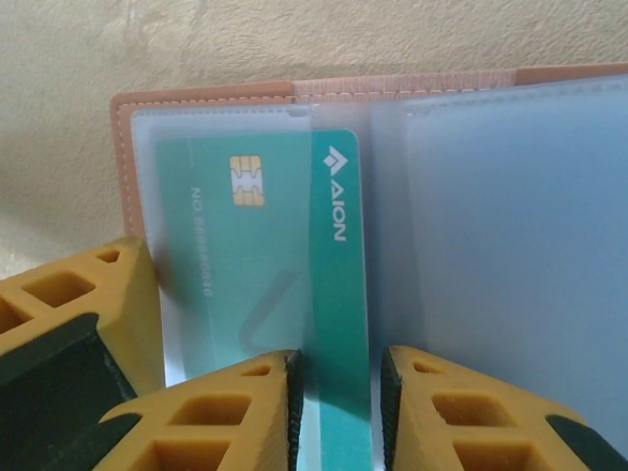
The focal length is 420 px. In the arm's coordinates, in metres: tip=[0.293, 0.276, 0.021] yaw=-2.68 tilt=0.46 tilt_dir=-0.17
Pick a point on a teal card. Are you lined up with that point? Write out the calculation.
Teal card: pixel (257, 271)
Going straight down, the gripper lands at: (343, 366)
Gap right in the image: about -0.022 m
Gap up in the image: about 0.020 m
Image right, in the arm's axes = (cos(yaw), sin(yaw)) = (cos(-2.68), sin(-2.68)) = (-0.895, -0.445)
Image up, in the arm's axes = (-sin(yaw), cos(yaw)) = (0.445, -0.895)
Move = gap right * image right + gap up * image up = -0.022 * (-0.895, -0.445) + 0.020 * (0.445, -0.895) = (0.029, -0.008) m
New position = tip + move = (0.293, 0.276) + (0.029, -0.008) = (0.322, 0.268) m
Length of the move = sqrt(0.029^2 + (-0.008)^2) = 0.030 m
Lined up (within 0.02 m)? 0.030 >= 0.02, so no
